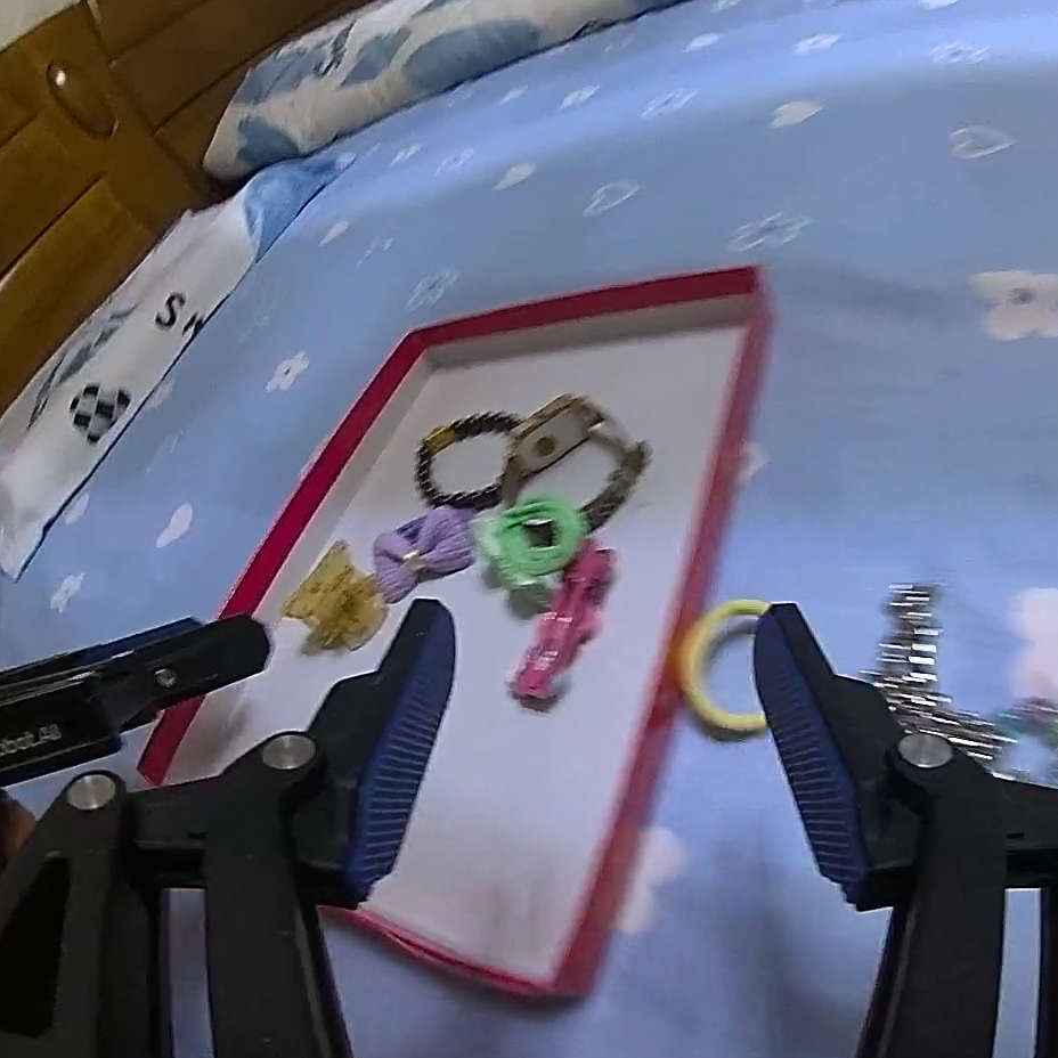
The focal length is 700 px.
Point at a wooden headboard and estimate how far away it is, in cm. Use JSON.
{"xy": [15, 179], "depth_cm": 78.9}
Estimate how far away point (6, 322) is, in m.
0.792
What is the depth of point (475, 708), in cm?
22.6
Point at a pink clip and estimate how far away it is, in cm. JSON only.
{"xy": [567, 627], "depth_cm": 22.4}
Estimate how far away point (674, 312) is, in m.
0.326
